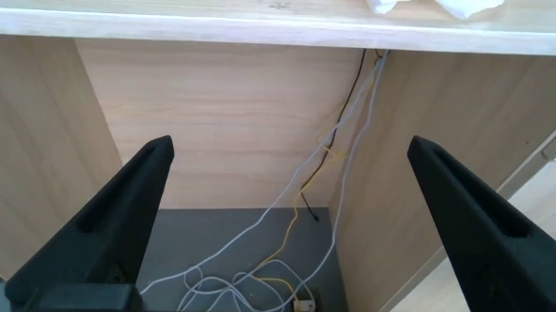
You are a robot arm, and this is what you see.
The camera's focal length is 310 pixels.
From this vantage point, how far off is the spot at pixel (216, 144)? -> approx. 37.6 in
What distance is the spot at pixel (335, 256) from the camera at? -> approx. 43.8 in
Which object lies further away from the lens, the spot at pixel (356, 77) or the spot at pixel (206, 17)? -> the spot at pixel (356, 77)
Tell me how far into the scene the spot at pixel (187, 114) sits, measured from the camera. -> approx. 34.0 in
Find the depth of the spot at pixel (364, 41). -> approx. 8.9 in
